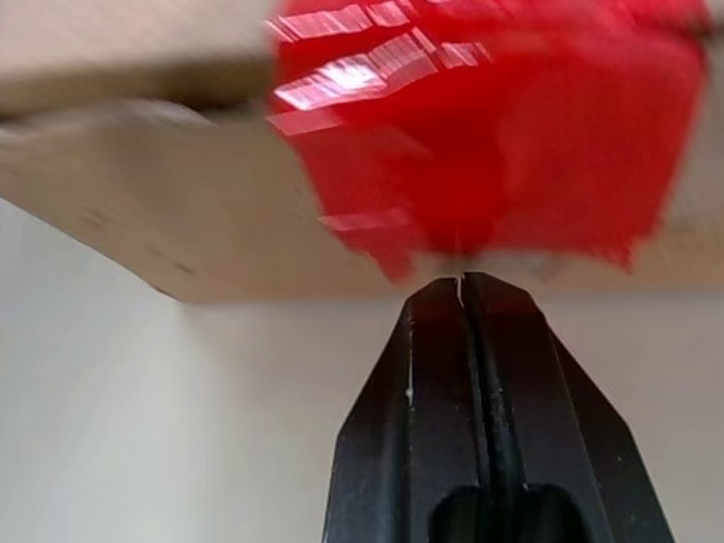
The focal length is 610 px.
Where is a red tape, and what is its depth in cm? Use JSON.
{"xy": [491, 59], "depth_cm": 5.9}
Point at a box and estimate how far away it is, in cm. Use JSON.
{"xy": [111, 77], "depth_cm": 6.7}
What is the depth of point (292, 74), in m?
0.06
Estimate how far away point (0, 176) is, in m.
0.08
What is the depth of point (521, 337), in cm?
7.3
